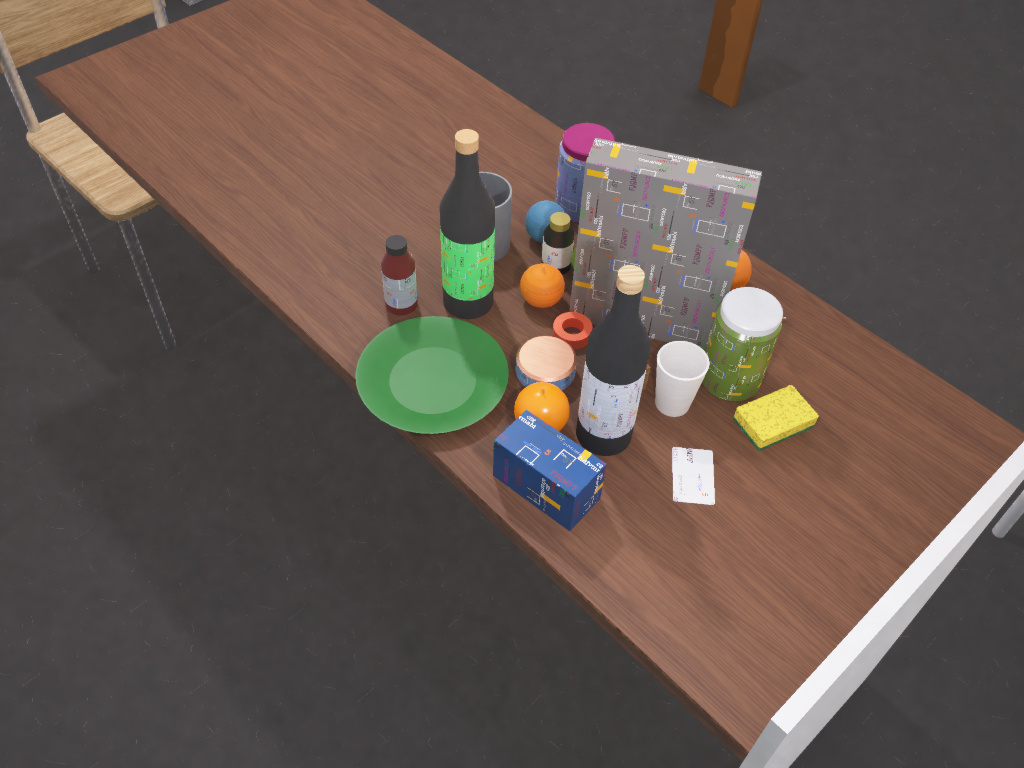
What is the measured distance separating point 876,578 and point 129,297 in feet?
6.82

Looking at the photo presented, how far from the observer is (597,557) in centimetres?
119.9

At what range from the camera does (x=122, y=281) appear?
262.2 centimetres

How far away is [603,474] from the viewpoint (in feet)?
3.95

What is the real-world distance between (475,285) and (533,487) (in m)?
0.33

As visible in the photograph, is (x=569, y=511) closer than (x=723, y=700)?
No

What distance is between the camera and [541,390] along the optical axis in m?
1.28

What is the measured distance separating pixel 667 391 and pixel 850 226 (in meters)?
1.80

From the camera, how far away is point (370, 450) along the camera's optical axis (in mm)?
2297

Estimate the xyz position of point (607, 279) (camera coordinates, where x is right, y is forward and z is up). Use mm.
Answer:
(135, 1367, 147)

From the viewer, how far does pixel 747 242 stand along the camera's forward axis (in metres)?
2.79

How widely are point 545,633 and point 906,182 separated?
1.88m

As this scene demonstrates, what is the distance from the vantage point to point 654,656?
1120mm

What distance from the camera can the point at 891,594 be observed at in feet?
3.41

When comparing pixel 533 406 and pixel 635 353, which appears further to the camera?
pixel 533 406

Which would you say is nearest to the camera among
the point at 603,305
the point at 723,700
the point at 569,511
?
the point at 723,700

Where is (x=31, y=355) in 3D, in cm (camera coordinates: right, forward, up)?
(-121.4, 245.0, 7.2)
